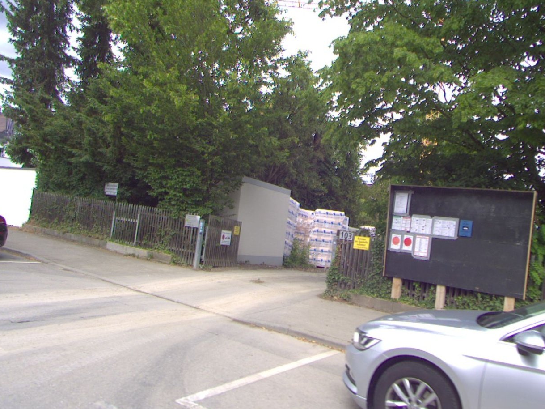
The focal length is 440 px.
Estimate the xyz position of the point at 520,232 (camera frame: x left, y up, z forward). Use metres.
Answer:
(-4.11, -0.43, 6.93)

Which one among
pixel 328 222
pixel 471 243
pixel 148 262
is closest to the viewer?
pixel 471 243

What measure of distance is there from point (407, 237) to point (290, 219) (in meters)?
10.1

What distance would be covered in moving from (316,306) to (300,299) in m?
0.60

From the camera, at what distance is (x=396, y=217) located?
837cm

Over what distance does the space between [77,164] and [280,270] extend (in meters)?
7.07

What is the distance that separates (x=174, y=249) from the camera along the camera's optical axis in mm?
12291

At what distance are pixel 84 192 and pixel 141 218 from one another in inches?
127

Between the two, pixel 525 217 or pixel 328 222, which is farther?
pixel 328 222

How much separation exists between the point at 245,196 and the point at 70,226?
5997 mm

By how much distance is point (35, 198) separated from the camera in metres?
17.1

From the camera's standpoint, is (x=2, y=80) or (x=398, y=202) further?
(x=2, y=80)

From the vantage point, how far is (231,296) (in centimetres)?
880

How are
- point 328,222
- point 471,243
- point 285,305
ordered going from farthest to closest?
point 328,222 → point 285,305 → point 471,243

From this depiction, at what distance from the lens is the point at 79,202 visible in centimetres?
1533

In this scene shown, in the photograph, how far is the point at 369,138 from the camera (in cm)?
874

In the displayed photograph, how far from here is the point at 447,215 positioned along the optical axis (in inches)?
304

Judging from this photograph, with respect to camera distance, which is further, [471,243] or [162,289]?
[162,289]

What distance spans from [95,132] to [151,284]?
21.1ft

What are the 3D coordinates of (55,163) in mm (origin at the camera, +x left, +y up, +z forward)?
(7295, 1313, 15964)

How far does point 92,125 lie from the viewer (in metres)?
13.9

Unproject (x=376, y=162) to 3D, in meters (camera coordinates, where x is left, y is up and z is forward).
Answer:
(-2.55, 0.99, 10.74)

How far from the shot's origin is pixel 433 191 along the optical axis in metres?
7.95
